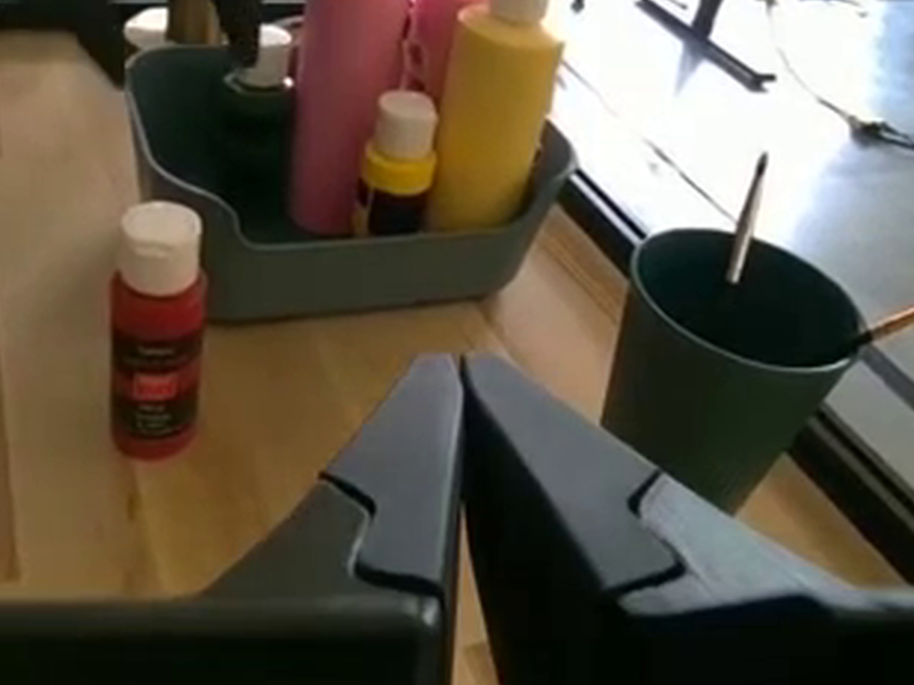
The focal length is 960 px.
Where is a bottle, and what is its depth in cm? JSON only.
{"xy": [502, 60], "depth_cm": 41.6}
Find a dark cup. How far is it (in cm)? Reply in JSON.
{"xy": [722, 419], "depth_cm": 32.3}
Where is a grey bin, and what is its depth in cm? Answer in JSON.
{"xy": [286, 277], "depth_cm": 42.6}
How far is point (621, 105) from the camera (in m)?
2.796
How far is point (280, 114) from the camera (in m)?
0.483
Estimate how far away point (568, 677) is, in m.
0.068
